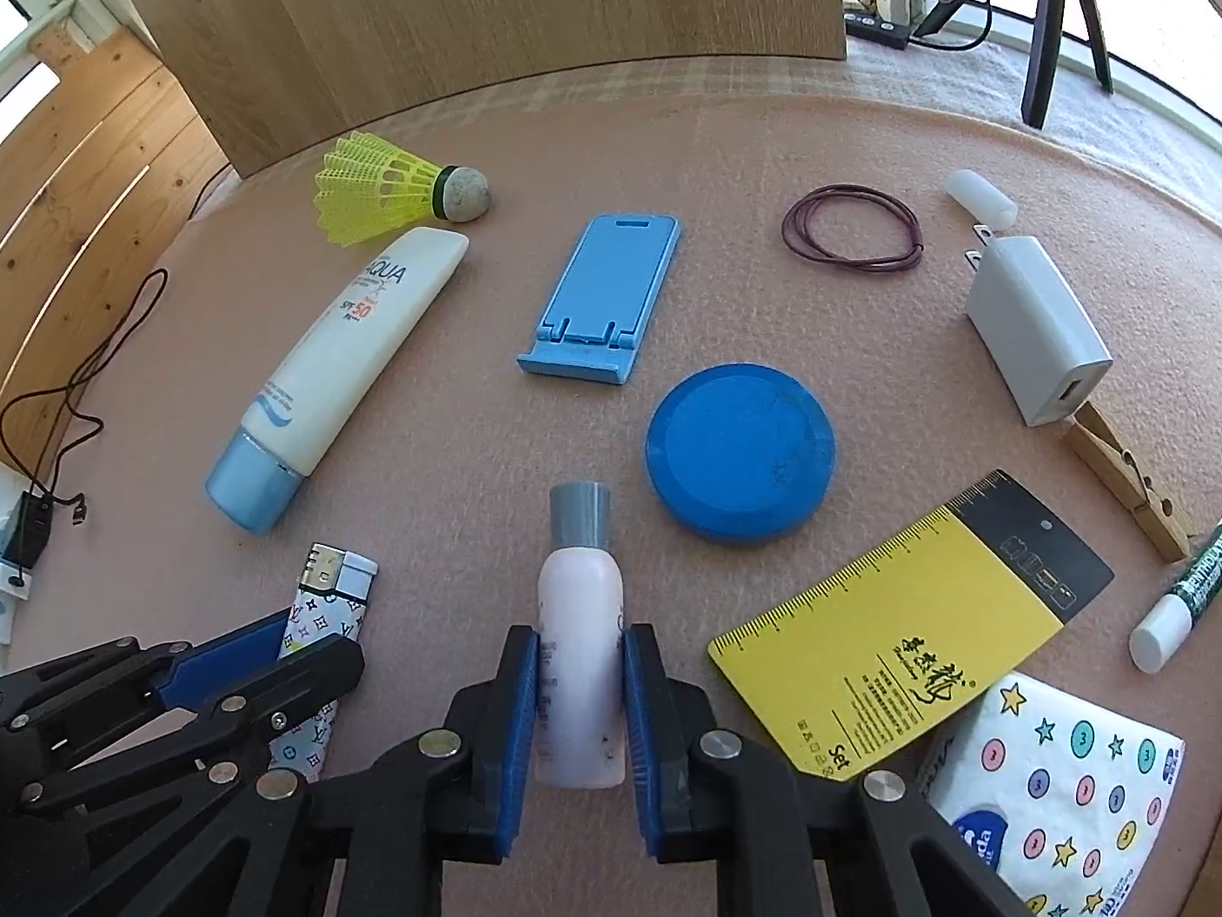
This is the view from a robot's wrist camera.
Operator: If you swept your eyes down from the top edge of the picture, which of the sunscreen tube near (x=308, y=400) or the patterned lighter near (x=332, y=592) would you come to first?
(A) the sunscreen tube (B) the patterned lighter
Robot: (A) the sunscreen tube
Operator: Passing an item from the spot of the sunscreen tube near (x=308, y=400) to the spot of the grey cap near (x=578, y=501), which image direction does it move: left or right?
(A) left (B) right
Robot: (B) right
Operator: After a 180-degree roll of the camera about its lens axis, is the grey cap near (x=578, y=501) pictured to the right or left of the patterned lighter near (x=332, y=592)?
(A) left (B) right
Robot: (A) left
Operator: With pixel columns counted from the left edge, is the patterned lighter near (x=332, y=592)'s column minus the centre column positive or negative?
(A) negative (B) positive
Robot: (A) negative
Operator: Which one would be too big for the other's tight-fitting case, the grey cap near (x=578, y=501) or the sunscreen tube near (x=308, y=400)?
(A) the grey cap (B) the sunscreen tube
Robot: (B) the sunscreen tube
